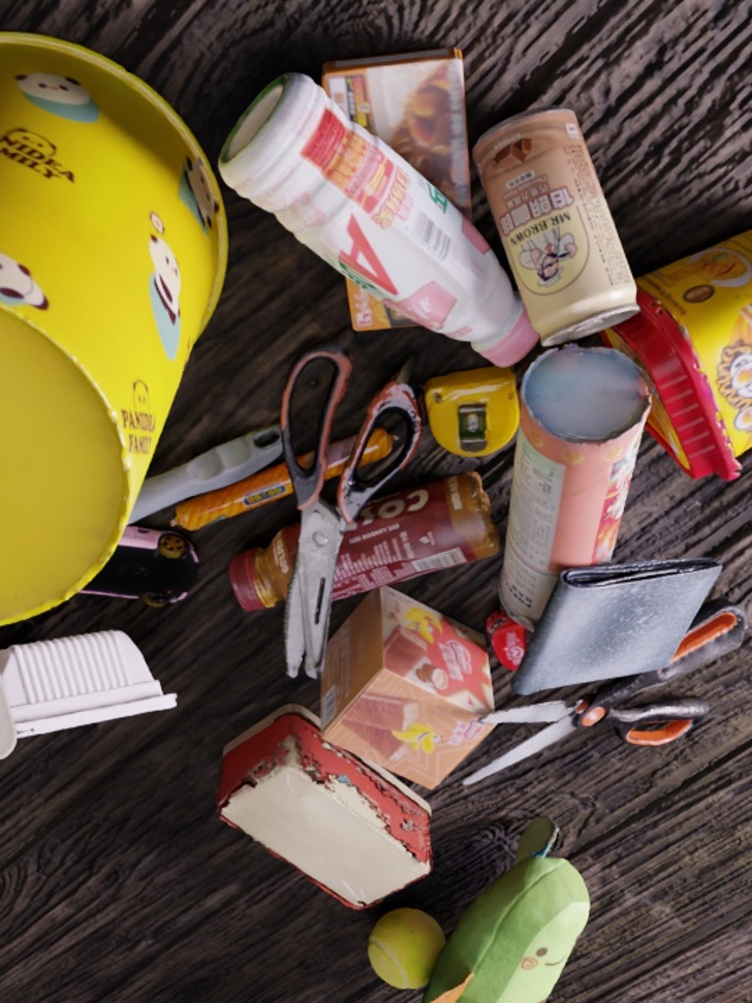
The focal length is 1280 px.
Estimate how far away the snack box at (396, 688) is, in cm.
88.6
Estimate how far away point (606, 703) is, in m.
0.879
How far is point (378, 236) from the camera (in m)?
0.652
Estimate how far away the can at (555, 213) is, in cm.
68.4
